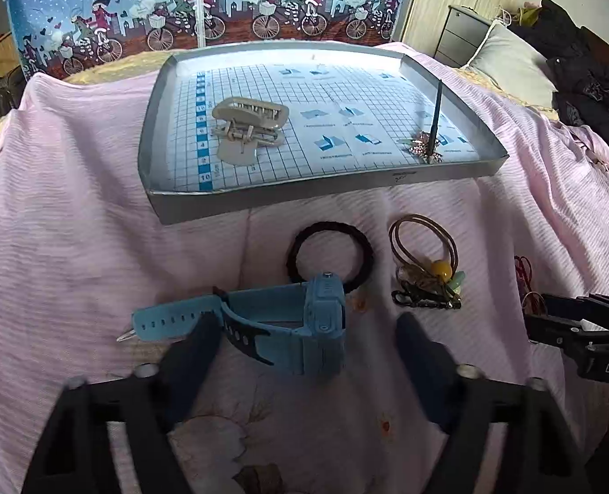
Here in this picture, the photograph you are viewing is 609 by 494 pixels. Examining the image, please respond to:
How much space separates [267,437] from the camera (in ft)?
0.318

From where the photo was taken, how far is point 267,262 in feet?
0.550

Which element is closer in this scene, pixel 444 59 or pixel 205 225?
pixel 205 225

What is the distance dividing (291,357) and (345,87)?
30.5cm

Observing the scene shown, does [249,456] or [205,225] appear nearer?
[249,456]

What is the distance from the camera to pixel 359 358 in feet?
0.423

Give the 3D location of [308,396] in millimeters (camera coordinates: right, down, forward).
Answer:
(2, 69, 113)

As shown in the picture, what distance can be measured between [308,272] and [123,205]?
0.443 feet

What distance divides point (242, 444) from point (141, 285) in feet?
0.338

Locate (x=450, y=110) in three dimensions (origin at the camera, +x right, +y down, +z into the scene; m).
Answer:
(0.195, -0.181, 0.292)

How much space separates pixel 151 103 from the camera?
0.195m

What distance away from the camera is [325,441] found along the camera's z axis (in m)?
0.097

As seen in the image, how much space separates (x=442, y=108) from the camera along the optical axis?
0.302 metres

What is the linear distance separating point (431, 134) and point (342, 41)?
897mm

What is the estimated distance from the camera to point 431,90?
310 mm

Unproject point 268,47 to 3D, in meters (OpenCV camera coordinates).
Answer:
(-0.047, -0.260, 0.283)

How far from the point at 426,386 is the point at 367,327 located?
0.070 m

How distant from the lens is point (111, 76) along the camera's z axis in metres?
0.263

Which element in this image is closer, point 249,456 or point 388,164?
point 249,456

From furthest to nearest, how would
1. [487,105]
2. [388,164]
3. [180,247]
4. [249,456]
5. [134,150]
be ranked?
[487,105], [388,164], [134,150], [180,247], [249,456]

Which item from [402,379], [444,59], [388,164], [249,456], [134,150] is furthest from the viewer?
[444,59]

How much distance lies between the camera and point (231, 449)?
90 millimetres

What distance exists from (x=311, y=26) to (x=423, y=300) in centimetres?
99.6
